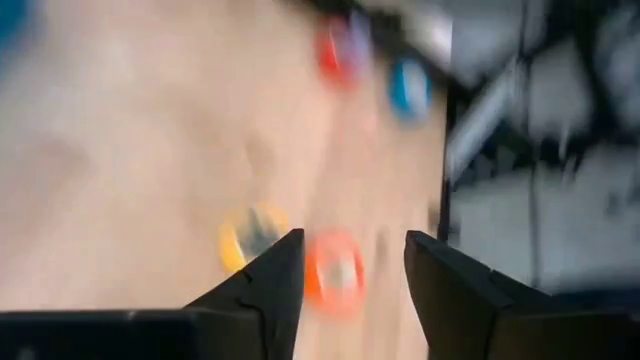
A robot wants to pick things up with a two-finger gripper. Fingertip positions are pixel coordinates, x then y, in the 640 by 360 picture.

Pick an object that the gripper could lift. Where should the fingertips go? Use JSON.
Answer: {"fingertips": [[294, 282], [370, 280]]}

